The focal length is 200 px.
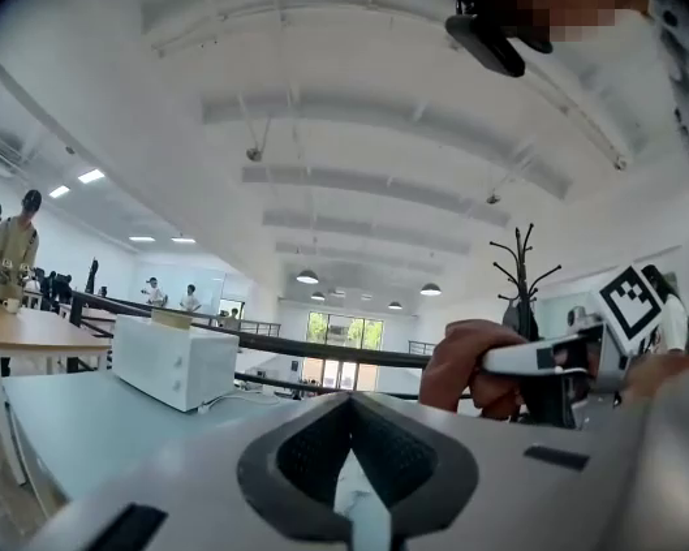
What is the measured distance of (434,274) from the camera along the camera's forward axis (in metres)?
5.745

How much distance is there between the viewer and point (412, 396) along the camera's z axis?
36.50 inches

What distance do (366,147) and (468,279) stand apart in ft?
14.416

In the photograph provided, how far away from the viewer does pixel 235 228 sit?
12.299 ft

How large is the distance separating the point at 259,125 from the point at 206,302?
4.079 metres

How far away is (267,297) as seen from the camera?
590.1 cm

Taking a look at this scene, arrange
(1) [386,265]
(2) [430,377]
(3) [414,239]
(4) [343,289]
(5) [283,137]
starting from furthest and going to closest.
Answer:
(4) [343,289], (1) [386,265], (3) [414,239], (5) [283,137], (2) [430,377]

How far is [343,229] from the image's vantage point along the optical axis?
463.2 centimetres

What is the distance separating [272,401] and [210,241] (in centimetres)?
333.1

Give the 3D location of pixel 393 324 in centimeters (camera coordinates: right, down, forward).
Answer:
(163.7, 162.8, 623.1)

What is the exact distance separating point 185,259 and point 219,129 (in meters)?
3.904

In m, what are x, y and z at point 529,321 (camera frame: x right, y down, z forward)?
(0.922, 0.207, 0.741)

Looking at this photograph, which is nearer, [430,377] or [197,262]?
[430,377]

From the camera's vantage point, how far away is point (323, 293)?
647.4 cm

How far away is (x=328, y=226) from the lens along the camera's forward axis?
464.0 cm

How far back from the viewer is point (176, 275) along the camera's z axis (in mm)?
4286

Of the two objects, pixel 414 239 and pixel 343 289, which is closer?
pixel 414 239

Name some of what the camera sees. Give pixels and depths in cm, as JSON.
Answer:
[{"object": "coat stand", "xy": [524, 271], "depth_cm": 82.4}, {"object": "white box", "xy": [173, 361], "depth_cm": 46.9}]
